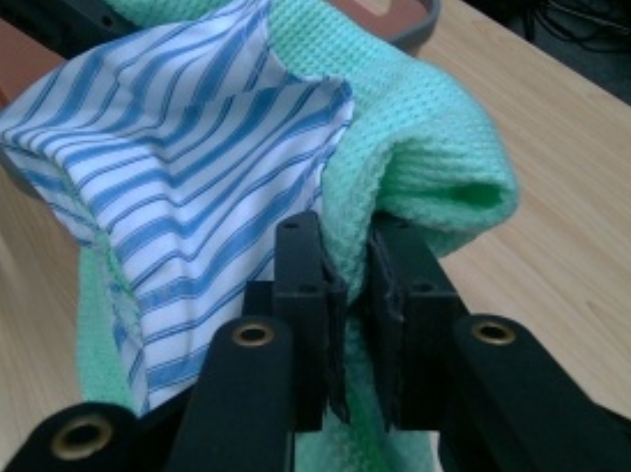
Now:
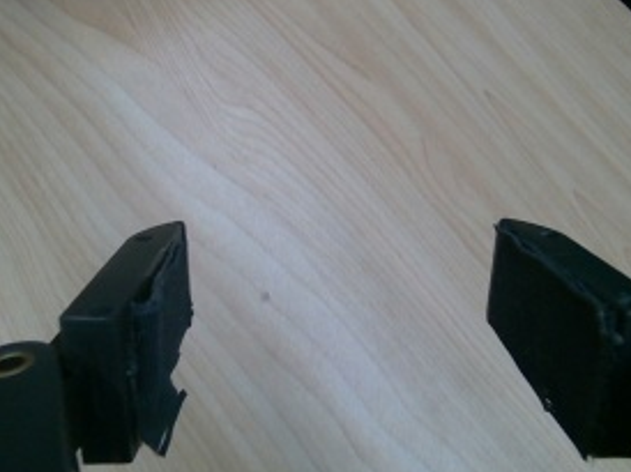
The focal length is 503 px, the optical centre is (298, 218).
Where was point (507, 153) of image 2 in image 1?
[623, 373]
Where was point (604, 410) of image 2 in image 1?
on the gripper
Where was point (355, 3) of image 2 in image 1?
hidden
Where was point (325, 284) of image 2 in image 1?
out of view
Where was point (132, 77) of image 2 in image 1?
hidden
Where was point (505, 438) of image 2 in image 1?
out of view
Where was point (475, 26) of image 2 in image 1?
[565, 227]
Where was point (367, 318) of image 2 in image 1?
out of view
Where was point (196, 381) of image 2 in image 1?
out of view
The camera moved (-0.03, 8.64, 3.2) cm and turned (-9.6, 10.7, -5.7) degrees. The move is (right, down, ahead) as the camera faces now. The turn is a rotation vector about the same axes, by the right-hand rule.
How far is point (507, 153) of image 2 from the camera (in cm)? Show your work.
Match in image 1: (623, 373)
Lens distortion: small
Corrected for the turn = (623, 373) rotated by (9.6, -10.7, 5.7) degrees = (483, 298)
Shift in y = 298 - 153 = 145 px
Pixels from centre = 298 - 218 = 80 px
Depth = (focal length * move down - pixels from centre * move ahead) / shift = (503 * 8.64 - 80 * 3.2) / 145 = (4345.92 - 256) / 145 = 4089.92 / 145 = 28.2 cm
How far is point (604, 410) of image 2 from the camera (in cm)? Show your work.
Match in image 1: it moves with the camera, so can't triangulate
Depth ≈ 6.9 cm
